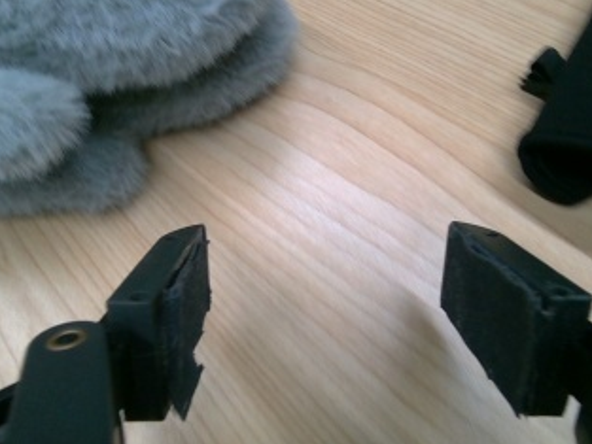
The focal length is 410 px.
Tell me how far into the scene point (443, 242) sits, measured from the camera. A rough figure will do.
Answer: 5 in
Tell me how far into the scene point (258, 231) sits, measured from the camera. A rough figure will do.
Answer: 5 in
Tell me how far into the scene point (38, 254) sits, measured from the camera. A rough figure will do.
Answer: 5 in
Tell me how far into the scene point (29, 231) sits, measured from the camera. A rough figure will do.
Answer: 5 in
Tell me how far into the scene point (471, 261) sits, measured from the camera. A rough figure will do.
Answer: 3 in
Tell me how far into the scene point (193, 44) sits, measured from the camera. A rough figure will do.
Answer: 5 in
